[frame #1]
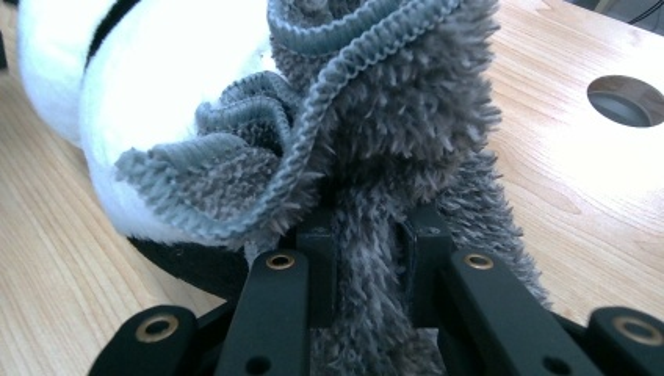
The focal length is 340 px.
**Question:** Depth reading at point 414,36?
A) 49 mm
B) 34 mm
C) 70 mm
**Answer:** C

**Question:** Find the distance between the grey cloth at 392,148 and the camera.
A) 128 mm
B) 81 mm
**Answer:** B

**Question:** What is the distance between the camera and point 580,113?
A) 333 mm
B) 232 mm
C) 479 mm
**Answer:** B

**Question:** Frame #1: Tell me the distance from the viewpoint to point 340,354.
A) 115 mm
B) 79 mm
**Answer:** B

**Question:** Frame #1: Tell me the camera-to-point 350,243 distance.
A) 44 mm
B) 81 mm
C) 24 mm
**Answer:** B

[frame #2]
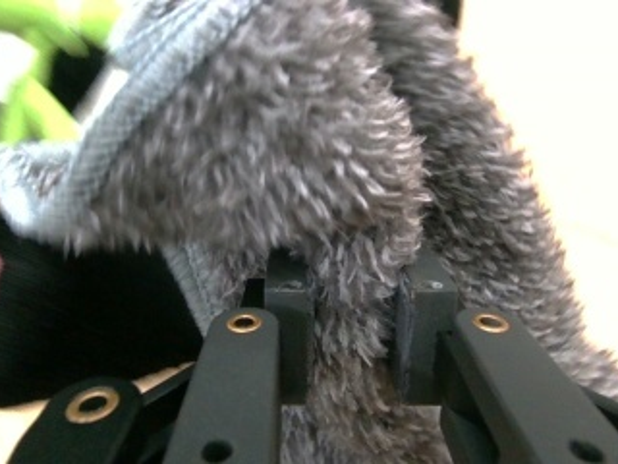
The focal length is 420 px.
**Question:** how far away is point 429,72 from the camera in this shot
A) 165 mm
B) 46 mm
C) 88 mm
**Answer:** C

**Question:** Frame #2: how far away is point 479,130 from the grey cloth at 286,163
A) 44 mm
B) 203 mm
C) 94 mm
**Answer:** A

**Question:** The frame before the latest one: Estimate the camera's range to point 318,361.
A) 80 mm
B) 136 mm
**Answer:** A

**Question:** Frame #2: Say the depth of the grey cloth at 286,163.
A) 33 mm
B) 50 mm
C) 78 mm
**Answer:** C

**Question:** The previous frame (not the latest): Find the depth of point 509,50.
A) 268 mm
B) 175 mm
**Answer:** A

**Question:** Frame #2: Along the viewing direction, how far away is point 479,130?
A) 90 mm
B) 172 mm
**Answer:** A

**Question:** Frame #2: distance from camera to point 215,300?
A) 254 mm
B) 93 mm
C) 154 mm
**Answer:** B

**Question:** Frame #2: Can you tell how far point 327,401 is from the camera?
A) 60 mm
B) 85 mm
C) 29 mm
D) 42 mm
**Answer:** B

